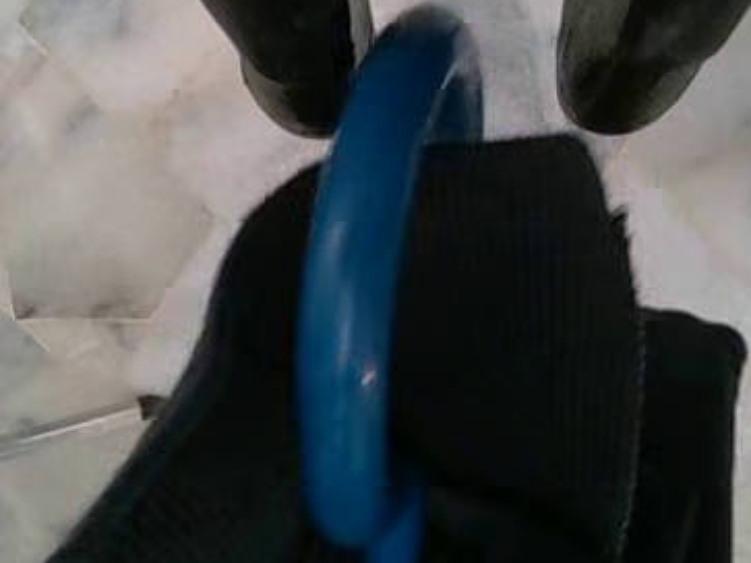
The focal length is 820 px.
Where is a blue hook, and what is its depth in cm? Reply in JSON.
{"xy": [412, 96], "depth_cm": 7.0}
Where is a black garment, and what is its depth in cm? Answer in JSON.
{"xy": [565, 415], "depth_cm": 7.5}
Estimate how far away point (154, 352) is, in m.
0.869
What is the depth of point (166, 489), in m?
0.068
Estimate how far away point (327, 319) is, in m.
0.067
